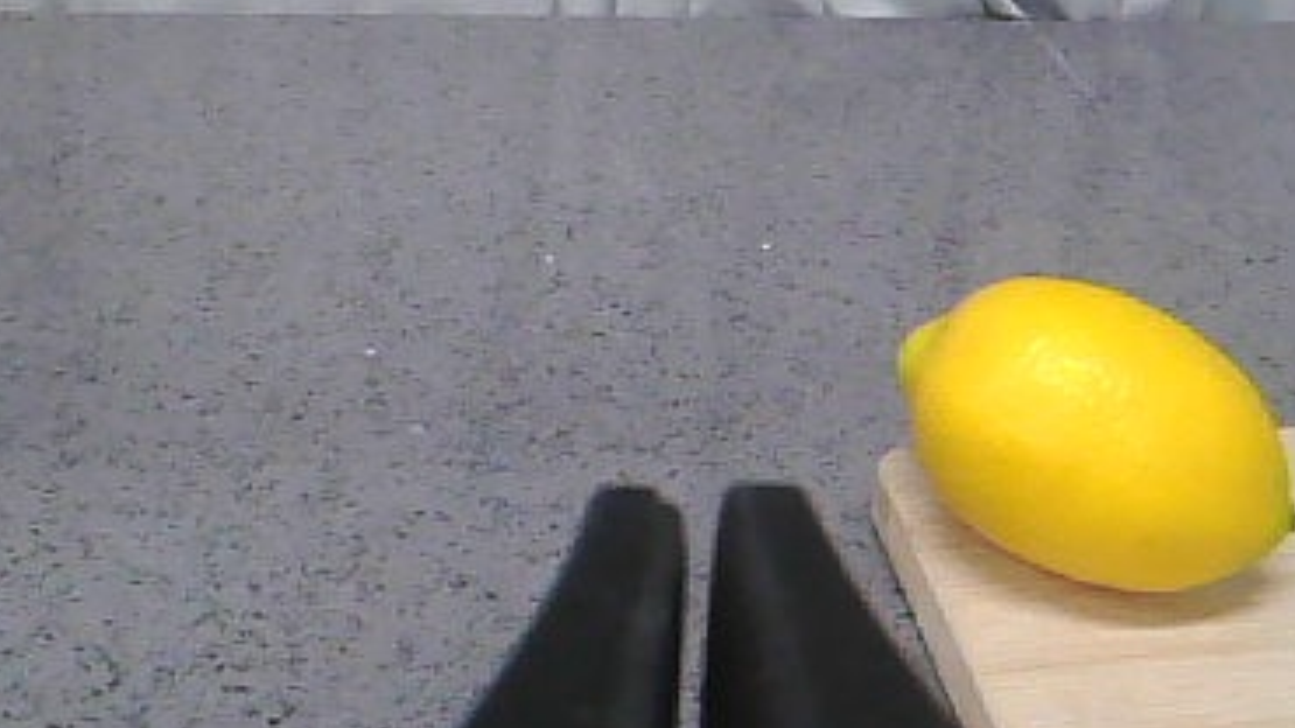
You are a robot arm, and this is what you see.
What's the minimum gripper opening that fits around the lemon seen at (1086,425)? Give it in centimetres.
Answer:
About 7.7 centimetres
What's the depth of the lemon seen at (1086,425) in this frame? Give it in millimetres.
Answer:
About 368 millimetres
